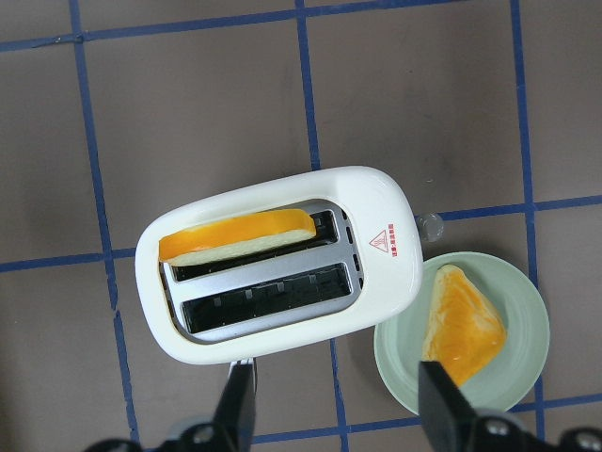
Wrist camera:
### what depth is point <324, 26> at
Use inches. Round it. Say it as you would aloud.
Nineteen inches.

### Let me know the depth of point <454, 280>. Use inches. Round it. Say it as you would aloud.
Nineteen inches.

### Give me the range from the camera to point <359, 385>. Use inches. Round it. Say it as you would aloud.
Twenty inches.

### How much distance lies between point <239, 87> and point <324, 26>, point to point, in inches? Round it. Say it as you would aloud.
Four inches.

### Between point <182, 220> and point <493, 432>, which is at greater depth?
Point <182, 220>.

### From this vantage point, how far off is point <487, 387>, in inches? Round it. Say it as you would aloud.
Twenty inches.

